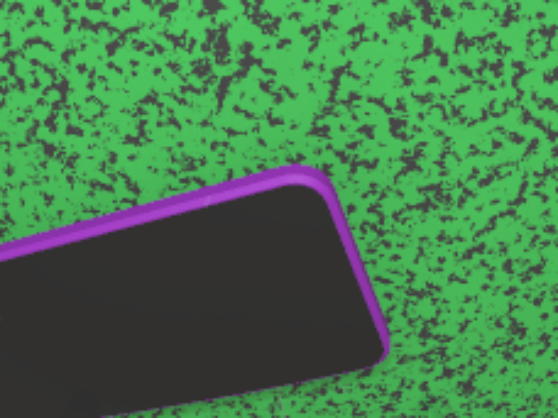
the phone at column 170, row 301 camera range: 21 cm
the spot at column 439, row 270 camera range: 21 cm
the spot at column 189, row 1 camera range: 17 cm
